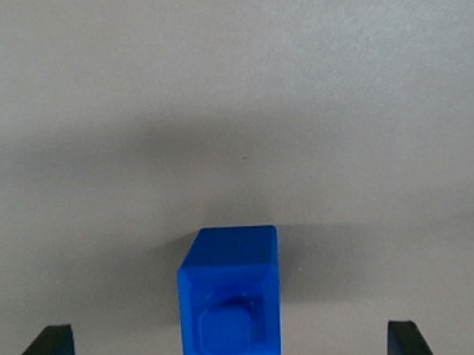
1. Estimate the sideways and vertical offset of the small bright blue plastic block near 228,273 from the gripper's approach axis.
left 0.4 inches, down 0.8 inches
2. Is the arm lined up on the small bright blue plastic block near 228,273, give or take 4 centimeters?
yes
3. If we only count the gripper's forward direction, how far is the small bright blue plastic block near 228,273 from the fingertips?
3.4 inches
